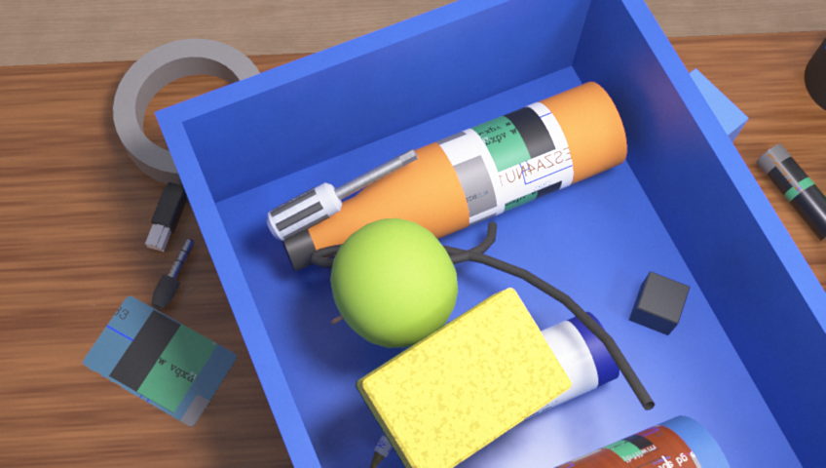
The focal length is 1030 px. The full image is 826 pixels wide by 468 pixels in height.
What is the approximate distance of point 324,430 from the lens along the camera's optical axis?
64.6cm

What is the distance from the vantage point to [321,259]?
63.6cm

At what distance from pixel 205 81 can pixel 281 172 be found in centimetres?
9.9

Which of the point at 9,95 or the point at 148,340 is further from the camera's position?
the point at 9,95

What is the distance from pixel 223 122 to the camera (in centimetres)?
61.5

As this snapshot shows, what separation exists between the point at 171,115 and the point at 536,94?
0.892 feet

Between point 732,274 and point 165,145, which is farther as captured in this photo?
point 165,145

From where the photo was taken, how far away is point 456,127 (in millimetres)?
728

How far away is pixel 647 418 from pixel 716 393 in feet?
0.160

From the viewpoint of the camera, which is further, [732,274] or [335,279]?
[732,274]

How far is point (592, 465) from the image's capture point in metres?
0.521

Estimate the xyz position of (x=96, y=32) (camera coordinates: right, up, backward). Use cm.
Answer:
(-55.1, 35.0, -178.6)

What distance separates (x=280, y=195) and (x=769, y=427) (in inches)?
13.98

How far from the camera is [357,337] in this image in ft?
2.195

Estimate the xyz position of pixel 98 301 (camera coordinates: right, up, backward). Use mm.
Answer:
(-208, -45, -679)

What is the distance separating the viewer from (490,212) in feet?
2.187

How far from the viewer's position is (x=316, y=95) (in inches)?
24.89
